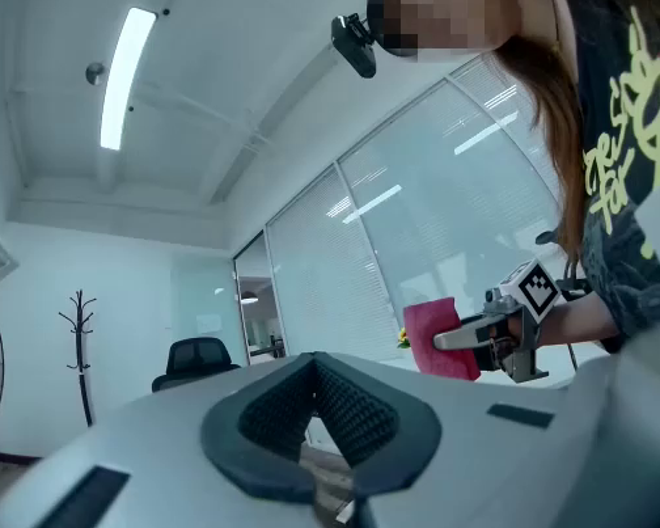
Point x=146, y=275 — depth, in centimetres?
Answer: Approx. 169.6 centimetres.
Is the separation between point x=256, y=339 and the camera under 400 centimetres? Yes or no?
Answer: Yes.
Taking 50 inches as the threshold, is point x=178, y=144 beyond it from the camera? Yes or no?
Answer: Yes.
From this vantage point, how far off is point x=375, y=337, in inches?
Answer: Approx. 51.4 inches.
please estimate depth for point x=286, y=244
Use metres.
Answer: Approx. 1.922 metres.
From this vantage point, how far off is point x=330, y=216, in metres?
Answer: Approx. 1.591 metres.
